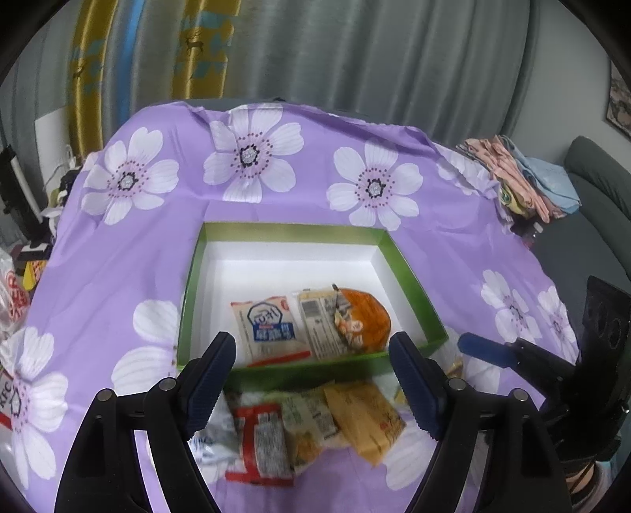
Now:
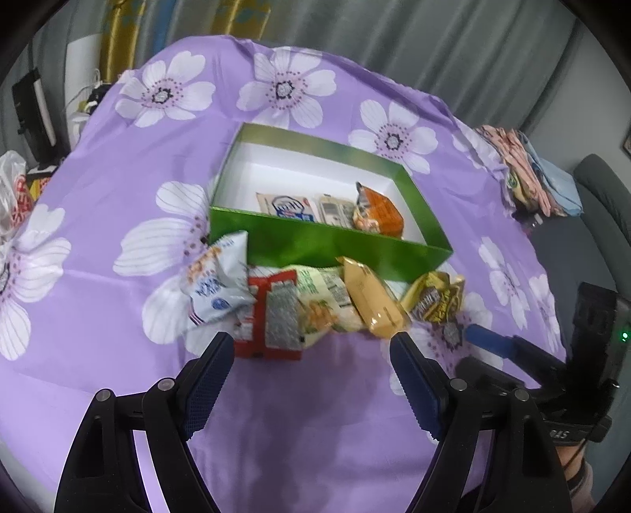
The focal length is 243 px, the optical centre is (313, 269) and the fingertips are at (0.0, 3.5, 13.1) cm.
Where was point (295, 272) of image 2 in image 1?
[279, 403]
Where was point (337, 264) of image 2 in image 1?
[321, 387]
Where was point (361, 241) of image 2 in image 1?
[342, 364]
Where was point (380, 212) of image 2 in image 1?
[363, 312]
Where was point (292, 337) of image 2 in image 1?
[282, 468]
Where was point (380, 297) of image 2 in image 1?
[365, 422]
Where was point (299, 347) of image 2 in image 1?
[291, 475]
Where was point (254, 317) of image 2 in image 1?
[245, 455]
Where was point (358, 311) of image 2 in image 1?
[345, 434]
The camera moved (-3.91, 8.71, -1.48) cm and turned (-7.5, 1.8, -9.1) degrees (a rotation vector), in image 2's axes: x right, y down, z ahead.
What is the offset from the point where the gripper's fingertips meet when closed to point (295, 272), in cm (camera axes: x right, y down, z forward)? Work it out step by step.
In image 1: (279, 403)
Lens distortion: too large to triangulate
Depth ≈ 22.7 cm
Right of the camera = (x - centre x) * depth / focal length = (295 - 313) * 22.7 / 243 = -1.7 cm
Down from the camera = (y - centre y) * depth / focal length = (272 - 269) * 22.7 / 243 = 0.3 cm
Offset = (right, down, depth) - fingertips = (-1.7, 0.3, 22.7) - (0.0, 3.5, 13.1) = (-1.7, -3.2, 9.6) cm
Between the fingers? no
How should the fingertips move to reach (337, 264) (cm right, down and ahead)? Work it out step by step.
In image 1: (321, 387)
Lens distortion: too large to triangulate
Depth ≈ 25.6 cm
Right of the camera = (x - centre x) * depth / focal length = (337 - 313) * 25.6 / 243 = 2.5 cm
Down from the camera = (y - centre y) * depth / focal length = (264 - 269) * 25.6 / 243 = -0.5 cm
Offset = (right, down, depth) - fingertips = (2.5, -0.5, 25.6) - (0.0, 3.5, 13.1) = (2.5, -4.0, 12.5) cm
Between the fingers? no
